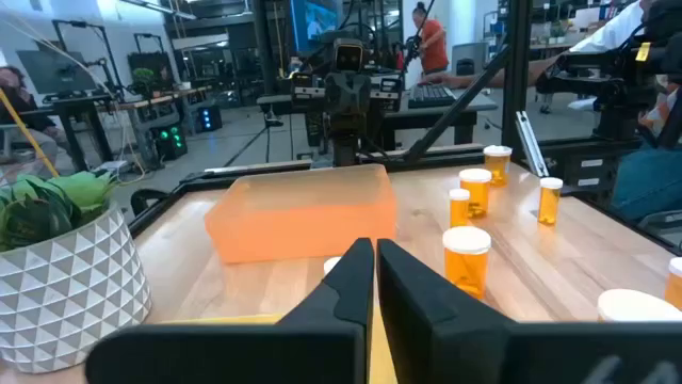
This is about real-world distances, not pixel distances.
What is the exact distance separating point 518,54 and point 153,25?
17.769ft

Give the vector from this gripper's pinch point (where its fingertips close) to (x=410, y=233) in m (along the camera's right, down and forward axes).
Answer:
(0.086, 0.035, 0.386)

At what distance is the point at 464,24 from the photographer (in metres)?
4.434

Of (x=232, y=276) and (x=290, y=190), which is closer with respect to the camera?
(x=232, y=276)

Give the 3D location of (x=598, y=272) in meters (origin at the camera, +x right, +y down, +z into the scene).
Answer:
(0.274, 0.083, 0.367)

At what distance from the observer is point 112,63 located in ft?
13.773

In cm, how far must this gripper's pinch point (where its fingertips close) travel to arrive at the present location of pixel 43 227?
31.5

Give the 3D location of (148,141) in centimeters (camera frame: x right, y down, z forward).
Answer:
(-238.9, -65.9, 419.8)

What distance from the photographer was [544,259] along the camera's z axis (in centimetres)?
40.0

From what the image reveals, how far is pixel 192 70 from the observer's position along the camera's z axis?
4886 mm

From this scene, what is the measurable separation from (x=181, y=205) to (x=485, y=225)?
1.864ft

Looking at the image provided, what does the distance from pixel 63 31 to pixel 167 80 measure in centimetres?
114.8

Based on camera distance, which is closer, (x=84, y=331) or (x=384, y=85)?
(x=84, y=331)

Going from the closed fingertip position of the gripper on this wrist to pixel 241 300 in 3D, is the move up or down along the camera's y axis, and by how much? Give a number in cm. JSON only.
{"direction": "down", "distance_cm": 9.9}

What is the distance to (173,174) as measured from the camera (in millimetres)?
3661

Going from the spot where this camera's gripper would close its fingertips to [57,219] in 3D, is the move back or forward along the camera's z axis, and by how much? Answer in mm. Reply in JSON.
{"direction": "forward", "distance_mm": 179}

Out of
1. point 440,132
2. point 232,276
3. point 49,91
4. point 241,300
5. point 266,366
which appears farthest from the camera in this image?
point 49,91

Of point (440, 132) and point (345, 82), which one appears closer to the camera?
point (345, 82)

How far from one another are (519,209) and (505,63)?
34.8cm

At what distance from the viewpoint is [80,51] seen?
4054mm

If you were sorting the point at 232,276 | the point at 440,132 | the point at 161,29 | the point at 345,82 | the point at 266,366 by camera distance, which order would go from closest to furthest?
the point at 266,366
the point at 232,276
the point at 345,82
the point at 440,132
the point at 161,29

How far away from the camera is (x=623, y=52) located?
0.694 meters

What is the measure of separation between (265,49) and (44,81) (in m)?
3.706

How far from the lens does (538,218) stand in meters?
0.492

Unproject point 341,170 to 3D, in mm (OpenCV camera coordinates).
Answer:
(-4, -43, 600)

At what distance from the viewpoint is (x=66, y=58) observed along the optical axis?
360.4cm

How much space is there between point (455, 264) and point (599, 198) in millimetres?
667
